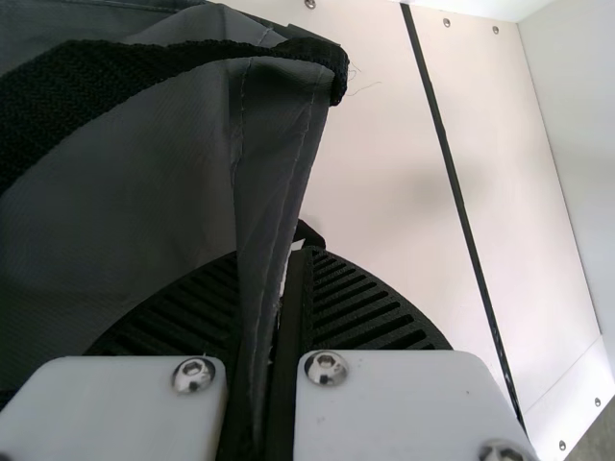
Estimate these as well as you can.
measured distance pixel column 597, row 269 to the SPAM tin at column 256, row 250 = SPAM tin not visible
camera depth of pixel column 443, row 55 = 540 millimetres
